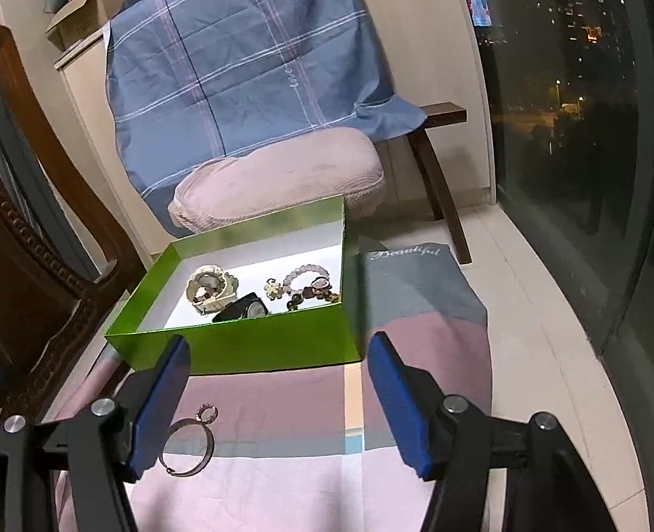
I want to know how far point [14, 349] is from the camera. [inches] ~9.2 in
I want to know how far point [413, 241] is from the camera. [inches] ~45.3 in
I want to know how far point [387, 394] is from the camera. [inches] ~4.0 in
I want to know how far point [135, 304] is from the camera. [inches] ~14.7 in
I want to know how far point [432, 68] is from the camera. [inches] ~36.5 in
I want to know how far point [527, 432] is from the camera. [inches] ~2.8 in
